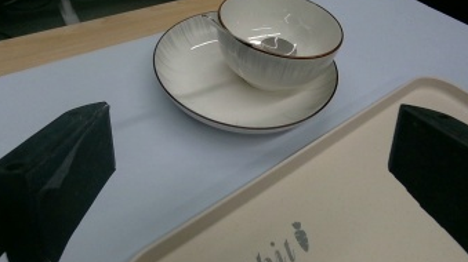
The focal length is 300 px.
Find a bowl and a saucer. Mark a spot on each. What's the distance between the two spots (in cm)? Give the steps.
Bowl: pixel (279, 33), depth ≈ 32.0 cm
Saucer: pixel (210, 93), depth ≈ 29.3 cm
Difference in the image plane ≈ 9.7 cm
Depth difference = 32.0 − 29.3 = 2.7 cm
Total distance = √(difference in the image plane² + depth difference²) = √(9.7² + 2.7²) = 10.1 cm
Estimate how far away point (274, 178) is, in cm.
23.0
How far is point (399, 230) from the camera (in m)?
0.216
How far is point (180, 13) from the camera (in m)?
0.447
